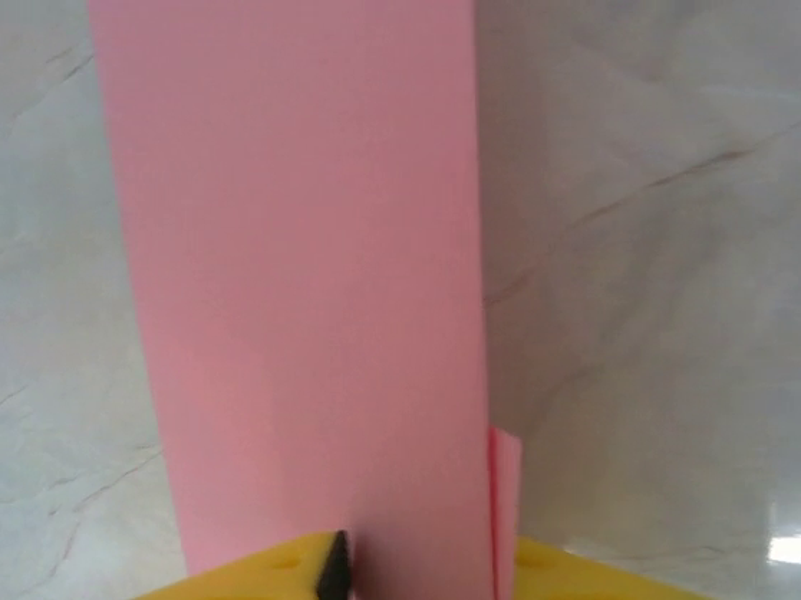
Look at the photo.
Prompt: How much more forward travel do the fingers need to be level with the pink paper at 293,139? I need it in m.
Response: about 0.029 meters

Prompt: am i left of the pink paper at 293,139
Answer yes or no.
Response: no

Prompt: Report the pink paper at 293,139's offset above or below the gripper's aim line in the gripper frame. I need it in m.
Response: 0.062 meters up

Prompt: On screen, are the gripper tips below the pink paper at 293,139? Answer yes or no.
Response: yes

